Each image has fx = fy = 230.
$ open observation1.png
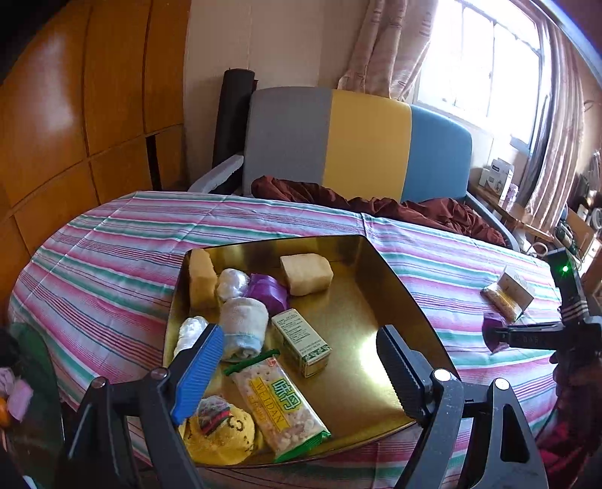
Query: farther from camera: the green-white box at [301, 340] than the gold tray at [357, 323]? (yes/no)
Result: no
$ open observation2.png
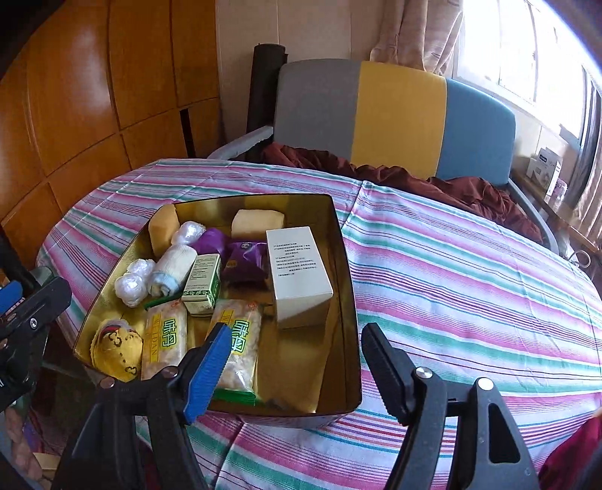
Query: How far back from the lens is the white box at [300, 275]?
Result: 0.211 m
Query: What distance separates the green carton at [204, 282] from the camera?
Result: 0.231 m
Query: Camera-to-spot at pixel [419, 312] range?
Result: 0.239 m
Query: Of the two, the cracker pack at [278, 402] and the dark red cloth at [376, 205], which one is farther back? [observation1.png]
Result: the dark red cloth
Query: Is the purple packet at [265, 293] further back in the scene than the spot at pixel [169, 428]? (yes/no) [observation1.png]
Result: yes
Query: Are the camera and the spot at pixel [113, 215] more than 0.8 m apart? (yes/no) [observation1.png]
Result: no
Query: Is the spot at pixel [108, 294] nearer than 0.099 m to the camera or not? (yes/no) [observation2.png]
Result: no
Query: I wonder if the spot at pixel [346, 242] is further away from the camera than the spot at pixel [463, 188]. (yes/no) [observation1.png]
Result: no
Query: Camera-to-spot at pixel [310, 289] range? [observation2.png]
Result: 0.200 m
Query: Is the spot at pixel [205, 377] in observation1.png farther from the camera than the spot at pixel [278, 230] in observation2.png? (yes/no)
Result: no
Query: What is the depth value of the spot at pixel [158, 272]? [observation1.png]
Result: 0.338 m
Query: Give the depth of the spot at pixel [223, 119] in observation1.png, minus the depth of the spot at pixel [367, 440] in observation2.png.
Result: 0.827 m
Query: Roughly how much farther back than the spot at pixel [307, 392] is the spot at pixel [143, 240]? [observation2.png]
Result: 0.101 m
